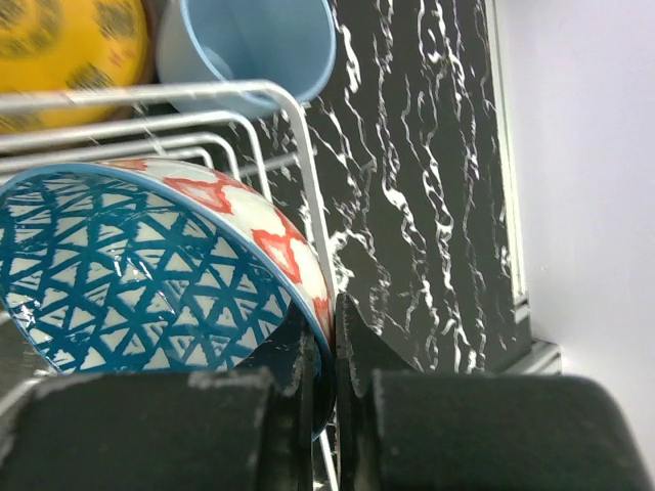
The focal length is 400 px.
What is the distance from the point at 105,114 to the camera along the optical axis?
236mm

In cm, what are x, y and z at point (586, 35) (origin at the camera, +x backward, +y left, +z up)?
(-46.0, -29.7, 25.0)

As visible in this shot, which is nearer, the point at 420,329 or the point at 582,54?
the point at 420,329

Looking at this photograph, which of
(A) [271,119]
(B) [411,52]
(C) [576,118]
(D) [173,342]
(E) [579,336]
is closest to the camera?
(D) [173,342]

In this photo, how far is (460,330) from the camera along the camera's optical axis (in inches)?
17.79

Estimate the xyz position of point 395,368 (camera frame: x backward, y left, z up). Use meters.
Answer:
(-0.080, -0.013, -0.024)

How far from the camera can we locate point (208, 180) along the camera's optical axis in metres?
0.104

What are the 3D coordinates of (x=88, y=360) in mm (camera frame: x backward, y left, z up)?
(-151, 93, -42)

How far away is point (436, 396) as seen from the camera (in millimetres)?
33

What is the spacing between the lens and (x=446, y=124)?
417mm

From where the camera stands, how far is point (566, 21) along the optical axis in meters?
0.473

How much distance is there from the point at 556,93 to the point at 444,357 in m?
0.360

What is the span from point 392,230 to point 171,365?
26.4cm

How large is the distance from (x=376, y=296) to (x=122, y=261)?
0.264 meters

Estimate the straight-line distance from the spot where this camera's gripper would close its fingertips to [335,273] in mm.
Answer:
198

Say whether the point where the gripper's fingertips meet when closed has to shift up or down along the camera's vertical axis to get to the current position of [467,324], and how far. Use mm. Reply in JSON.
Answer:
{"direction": "down", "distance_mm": 67}

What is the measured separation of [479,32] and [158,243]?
44.2 centimetres

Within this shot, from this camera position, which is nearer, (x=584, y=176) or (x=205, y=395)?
(x=205, y=395)

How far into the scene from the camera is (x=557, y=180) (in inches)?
20.84

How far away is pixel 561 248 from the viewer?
55.0cm

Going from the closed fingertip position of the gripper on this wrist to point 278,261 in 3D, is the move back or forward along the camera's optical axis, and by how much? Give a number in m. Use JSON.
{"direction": "back", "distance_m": 0.053}

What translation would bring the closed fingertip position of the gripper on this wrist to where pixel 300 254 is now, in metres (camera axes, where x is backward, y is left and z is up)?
(0.040, 0.007, 0.018)

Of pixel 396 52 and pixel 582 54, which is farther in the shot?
pixel 582 54

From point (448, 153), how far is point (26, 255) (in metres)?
0.383

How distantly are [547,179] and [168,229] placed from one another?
53.8 cm

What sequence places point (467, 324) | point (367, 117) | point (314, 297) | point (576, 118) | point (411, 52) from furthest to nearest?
point (576, 118) > point (467, 324) > point (411, 52) > point (367, 117) > point (314, 297)

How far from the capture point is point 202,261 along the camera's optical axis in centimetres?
14.8
